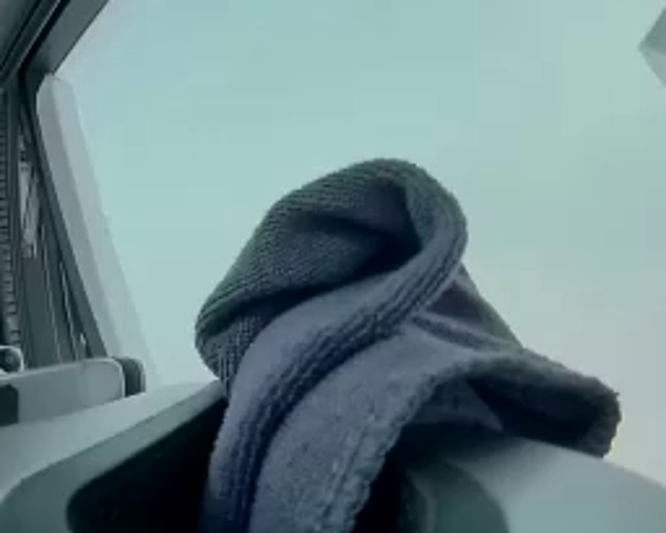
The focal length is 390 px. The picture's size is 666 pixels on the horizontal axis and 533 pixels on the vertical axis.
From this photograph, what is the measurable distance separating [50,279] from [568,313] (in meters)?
0.59

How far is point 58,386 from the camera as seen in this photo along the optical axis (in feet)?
0.48

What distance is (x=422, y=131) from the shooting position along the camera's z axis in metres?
0.30

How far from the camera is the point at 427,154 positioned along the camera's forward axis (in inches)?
11.79

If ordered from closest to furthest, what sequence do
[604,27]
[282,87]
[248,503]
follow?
[248,503] < [604,27] < [282,87]

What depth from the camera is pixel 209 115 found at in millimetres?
376

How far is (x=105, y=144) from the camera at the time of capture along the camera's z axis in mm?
462

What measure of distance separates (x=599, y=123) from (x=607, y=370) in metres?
0.18

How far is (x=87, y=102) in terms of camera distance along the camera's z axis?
0.47m

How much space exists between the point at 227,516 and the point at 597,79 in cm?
31.1

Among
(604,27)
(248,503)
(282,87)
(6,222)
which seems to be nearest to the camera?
(248,503)

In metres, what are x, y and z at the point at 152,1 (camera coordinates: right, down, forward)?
(-0.213, -0.318, 0.373)

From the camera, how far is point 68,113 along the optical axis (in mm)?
479

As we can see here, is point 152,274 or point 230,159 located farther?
point 152,274

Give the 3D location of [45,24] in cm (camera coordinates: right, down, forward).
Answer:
(-38.8, -32.3, 38.2)

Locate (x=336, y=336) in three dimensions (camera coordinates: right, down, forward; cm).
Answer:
(0.1, 1.4, 7.7)

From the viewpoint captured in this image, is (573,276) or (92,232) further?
(92,232)

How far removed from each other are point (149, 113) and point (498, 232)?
39.7cm

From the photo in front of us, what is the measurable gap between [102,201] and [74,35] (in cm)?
25.8

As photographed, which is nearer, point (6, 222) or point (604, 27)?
point (604, 27)

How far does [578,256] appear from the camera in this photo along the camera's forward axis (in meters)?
0.27

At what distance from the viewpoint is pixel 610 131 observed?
23.6cm
